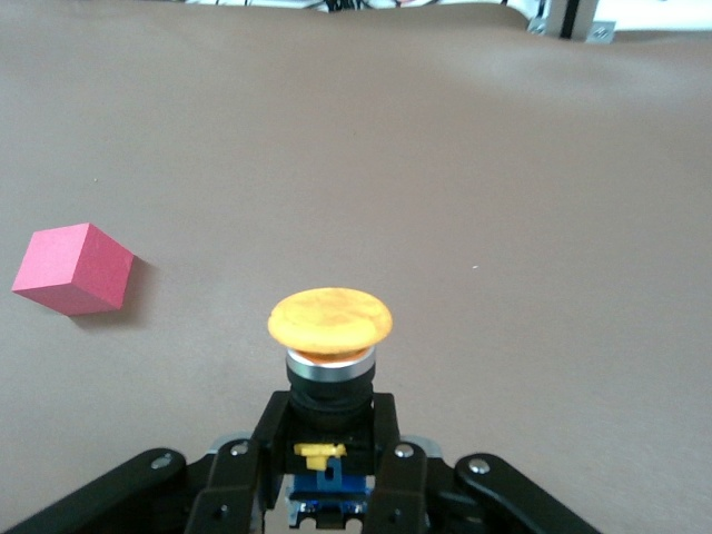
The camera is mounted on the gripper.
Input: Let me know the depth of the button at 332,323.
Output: around 12.8 cm
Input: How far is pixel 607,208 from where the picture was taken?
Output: around 33.4 cm
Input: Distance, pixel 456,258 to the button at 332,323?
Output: around 23.3 cm
